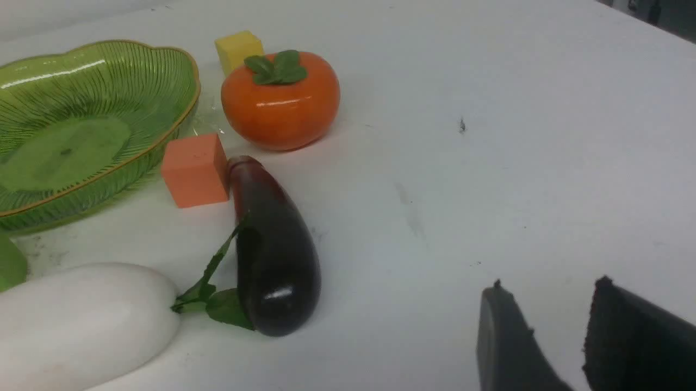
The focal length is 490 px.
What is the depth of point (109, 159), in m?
0.398
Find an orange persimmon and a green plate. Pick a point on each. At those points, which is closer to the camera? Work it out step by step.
Orange persimmon: pixel (281, 90), depth ≈ 34.7 cm
Green plate: pixel (98, 101), depth ≈ 46.0 cm
Compare the depths: 34.7 < 46.0
Closer: orange persimmon
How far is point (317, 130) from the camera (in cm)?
36.7
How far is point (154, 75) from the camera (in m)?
0.447
